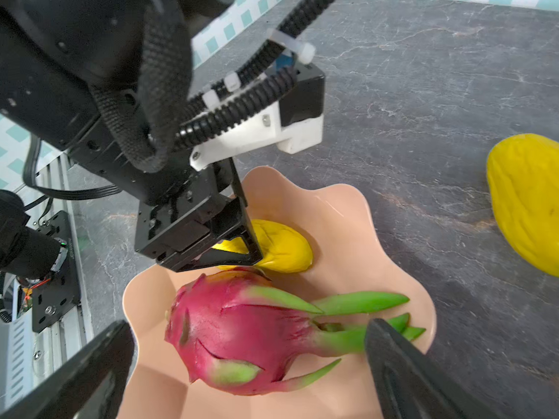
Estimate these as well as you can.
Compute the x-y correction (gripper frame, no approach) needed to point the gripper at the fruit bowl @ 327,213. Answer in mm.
The in-plane displacement from the gripper axis to the fruit bowl @ 327,213 amounts to 77 millimeters to the right and 32 millimeters down.

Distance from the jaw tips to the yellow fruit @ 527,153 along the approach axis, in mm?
Looks like 133 millimeters.

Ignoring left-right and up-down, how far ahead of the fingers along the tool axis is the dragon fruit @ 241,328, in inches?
Estimated 2.1 inches.

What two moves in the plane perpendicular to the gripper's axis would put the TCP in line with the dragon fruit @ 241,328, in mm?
Go 4 millimeters to the left and 66 millimeters down.

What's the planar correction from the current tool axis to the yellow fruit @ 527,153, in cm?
To line the gripper up with the yellow fruit @ 527,153 in its own frame, it should move 23.3 centimeters to the right and 2.5 centimeters up.

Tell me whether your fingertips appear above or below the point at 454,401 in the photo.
The fingertips appear above the point at 454,401 in the photo.

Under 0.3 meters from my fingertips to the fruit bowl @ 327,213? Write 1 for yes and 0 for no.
1

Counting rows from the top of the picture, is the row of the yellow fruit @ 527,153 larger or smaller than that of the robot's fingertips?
The row number is smaller for the yellow fruit @ 527,153.

